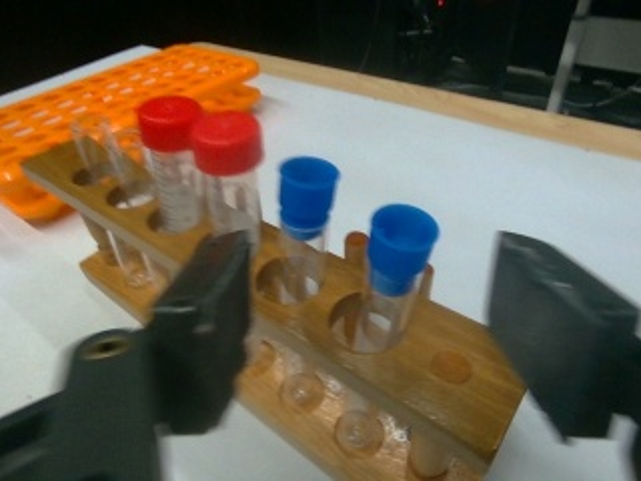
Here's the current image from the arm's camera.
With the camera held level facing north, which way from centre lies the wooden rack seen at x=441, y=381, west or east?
East
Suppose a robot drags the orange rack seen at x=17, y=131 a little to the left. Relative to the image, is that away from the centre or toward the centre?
Away from the centre
